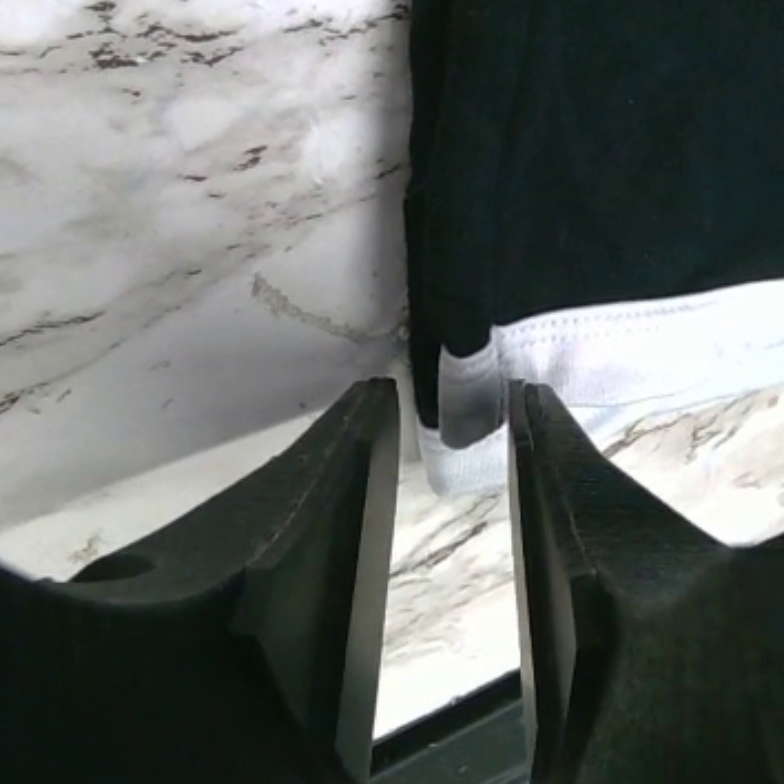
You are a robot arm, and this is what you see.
side shift to align with the black cloth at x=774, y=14 ... right by 5.4 cm
the black cloth approach depth from fingertips ... 4.6 cm
